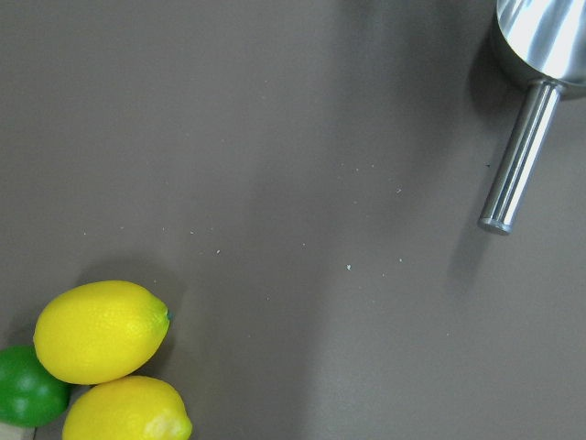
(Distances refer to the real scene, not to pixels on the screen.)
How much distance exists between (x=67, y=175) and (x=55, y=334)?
0.131 metres

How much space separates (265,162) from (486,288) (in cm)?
18.3

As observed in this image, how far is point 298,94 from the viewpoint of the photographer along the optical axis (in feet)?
1.036

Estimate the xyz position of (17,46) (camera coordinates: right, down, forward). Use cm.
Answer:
(-22.5, -14.0, 34.3)

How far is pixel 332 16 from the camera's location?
1.029 ft

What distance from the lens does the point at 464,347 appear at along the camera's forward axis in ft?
0.984

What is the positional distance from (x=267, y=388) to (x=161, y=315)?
0.096 m

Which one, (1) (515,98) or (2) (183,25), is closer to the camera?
(1) (515,98)

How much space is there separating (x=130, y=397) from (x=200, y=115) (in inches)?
8.04

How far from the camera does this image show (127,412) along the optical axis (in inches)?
10.43

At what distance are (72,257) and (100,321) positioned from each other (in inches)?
3.63

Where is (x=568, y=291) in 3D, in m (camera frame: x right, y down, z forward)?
(0.189, 0.051, 0.292)

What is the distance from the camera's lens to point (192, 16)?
326mm

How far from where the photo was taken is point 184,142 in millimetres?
325

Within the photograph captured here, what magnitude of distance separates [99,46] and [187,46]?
0.238 feet

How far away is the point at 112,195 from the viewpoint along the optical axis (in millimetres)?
332

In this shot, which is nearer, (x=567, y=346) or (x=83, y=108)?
(x=567, y=346)

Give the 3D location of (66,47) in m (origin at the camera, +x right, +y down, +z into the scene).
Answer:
(-0.182, -0.137, 0.338)

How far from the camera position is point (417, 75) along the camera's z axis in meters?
0.306

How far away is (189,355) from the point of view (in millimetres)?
323
